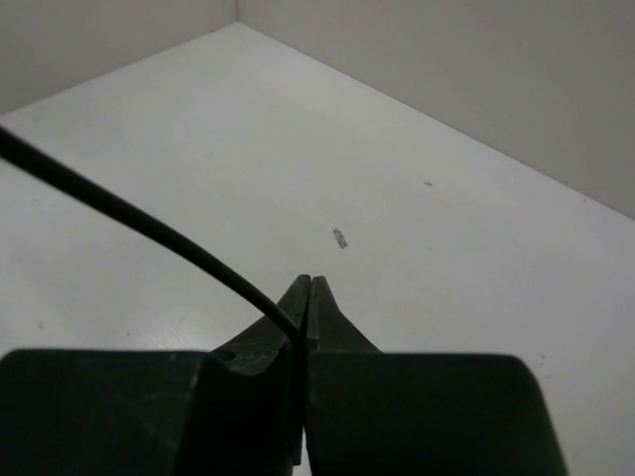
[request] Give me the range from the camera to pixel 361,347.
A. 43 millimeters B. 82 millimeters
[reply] B.
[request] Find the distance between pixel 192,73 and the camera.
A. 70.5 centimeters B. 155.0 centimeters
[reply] A.
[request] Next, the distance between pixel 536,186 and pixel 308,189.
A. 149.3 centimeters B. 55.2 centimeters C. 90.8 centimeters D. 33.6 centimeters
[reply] D.
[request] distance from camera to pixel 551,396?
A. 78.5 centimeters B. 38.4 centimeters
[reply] B.
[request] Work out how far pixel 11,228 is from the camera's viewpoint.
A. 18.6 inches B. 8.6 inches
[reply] A.
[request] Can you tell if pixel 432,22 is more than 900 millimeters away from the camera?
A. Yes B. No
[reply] B.
